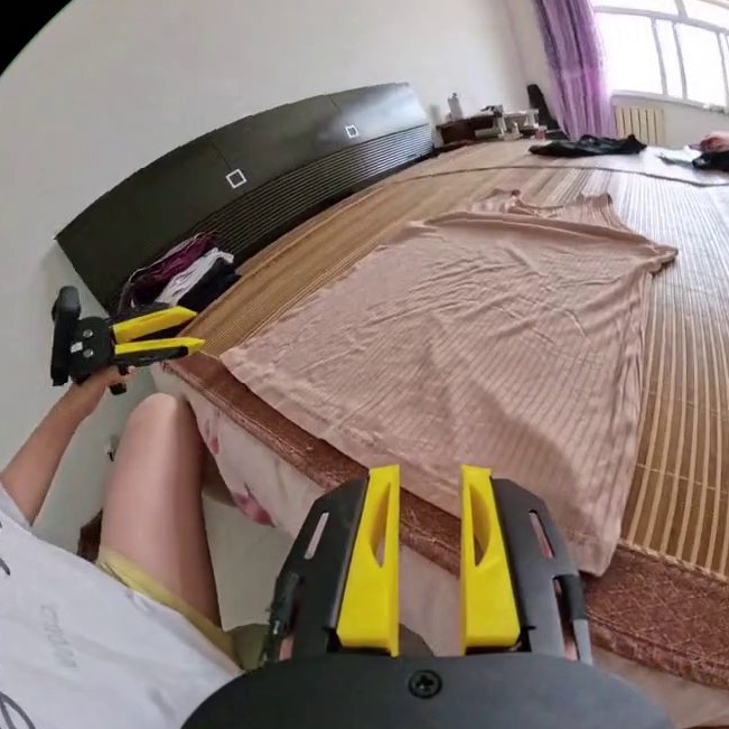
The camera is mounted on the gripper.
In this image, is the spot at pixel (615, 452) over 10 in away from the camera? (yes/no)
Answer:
no
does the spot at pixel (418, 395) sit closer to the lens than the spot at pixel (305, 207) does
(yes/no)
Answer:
yes
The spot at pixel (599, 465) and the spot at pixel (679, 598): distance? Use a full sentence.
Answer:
The actual distance between the spot at pixel (599, 465) and the spot at pixel (679, 598) is close to 4.1 in.
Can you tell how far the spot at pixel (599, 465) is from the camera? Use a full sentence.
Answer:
The picture puts the spot at pixel (599, 465) at a depth of 6.5 in.
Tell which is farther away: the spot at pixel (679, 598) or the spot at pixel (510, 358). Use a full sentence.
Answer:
As for the spot at pixel (679, 598) and the spot at pixel (510, 358), the farther away is the spot at pixel (510, 358).
